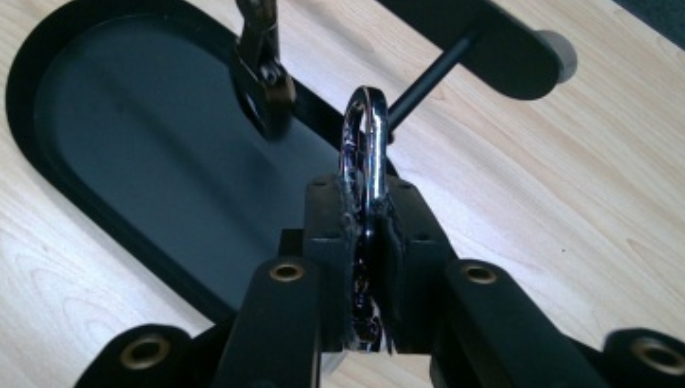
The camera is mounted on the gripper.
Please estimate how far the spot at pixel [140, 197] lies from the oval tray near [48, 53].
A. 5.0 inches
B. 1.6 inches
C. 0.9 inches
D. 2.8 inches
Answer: A.
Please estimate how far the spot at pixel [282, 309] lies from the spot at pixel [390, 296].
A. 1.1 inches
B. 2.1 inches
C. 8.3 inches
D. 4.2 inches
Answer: A.
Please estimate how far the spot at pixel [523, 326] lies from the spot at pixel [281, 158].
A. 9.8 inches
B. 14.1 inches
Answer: A.
